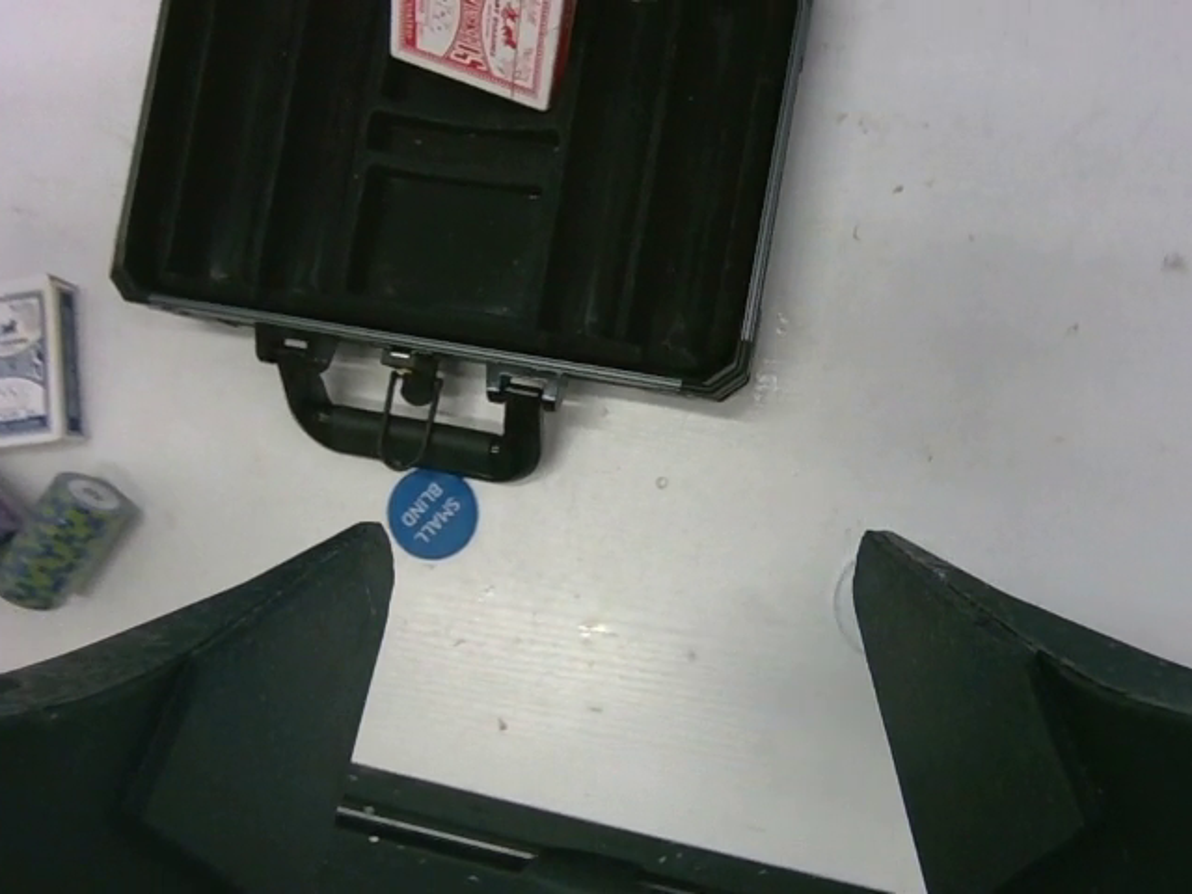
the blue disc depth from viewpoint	42 centimetres
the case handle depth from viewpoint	41 centimetres
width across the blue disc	5 centimetres
